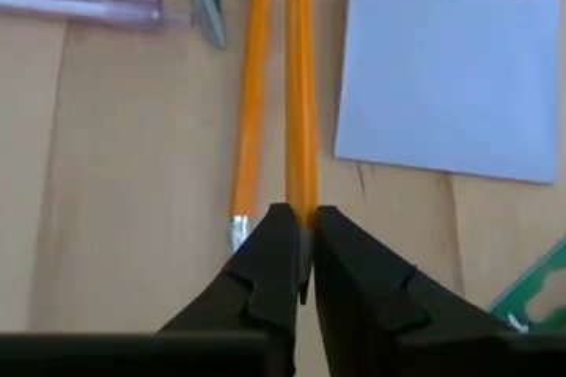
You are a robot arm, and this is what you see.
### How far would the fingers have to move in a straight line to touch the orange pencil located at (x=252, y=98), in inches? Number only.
3.2

